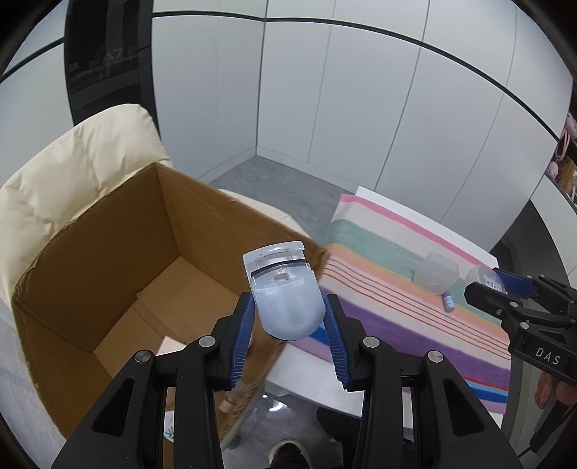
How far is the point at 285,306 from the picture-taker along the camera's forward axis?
0.376ft

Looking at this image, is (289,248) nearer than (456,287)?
Yes

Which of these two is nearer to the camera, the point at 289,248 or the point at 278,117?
the point at 289,248

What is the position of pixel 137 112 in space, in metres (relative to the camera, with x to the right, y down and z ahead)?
(-0.330, -0.289, 0.342)

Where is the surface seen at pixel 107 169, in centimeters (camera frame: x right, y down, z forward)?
(-37.8, -15.7, 33.1)

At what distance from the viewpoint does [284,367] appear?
0.280 metres

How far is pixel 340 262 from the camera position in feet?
1.345

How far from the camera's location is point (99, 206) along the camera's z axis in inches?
8.15

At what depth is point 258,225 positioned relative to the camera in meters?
0.239

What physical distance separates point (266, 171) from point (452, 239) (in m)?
1.208

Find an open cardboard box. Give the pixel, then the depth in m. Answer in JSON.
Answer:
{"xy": [108, 253], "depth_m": 0.247}

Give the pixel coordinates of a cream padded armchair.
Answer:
(72,173)

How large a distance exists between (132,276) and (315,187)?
120.9 centimetres

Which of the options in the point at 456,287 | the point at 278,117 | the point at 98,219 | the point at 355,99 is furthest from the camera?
the point at 278,117

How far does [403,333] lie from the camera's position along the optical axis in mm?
325

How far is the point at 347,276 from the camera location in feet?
1.286

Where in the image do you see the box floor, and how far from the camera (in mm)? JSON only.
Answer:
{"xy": [189, 297], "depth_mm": 367}

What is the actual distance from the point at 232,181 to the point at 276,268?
1317 millimetres

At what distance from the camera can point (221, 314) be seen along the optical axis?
0.361 metres

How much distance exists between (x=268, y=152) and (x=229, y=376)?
5.283 feet
